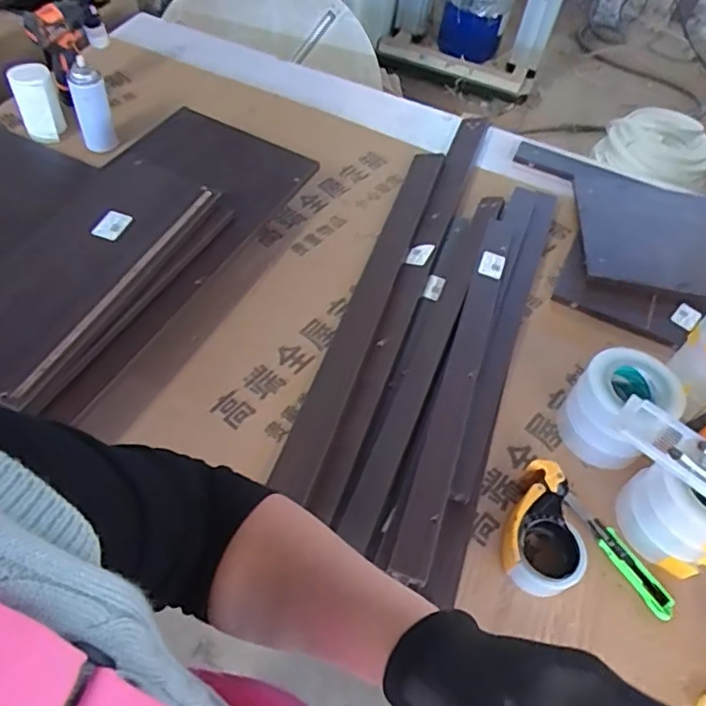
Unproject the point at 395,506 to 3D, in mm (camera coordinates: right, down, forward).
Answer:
(57, 208, 799)

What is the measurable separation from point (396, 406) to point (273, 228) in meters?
0.446

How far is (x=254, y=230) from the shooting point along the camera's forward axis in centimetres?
109.8

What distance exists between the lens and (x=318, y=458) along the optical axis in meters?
0.863

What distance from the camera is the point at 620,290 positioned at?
1143 millimetres

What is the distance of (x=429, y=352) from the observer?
98.5 cm

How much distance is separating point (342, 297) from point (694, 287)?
70.1 centimetres

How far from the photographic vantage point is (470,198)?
1266 mm

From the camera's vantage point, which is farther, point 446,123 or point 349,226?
point 446,123

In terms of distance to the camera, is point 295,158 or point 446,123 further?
point 446,123

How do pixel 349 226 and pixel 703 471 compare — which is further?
pixel 349 226

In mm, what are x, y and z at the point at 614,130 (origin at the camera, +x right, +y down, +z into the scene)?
(1075, -917, 2437)

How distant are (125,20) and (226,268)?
1.140m

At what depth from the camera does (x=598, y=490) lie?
2.971 ft

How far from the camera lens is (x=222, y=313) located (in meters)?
1.005

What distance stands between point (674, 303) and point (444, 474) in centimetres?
65.7

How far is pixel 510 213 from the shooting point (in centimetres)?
122.3

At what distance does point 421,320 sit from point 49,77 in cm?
88.5

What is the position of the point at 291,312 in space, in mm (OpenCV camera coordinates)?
(-108, -71, 1036)

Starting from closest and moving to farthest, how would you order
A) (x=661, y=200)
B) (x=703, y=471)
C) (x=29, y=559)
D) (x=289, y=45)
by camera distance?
(x=29, y=559) < (x=703, y=471) < (x=661, y=200) < (x=289, y=45)

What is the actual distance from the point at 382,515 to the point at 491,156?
953 mm

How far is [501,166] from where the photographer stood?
4.547 ft

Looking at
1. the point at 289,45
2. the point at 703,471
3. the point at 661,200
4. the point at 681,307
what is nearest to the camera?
the point at 703,471
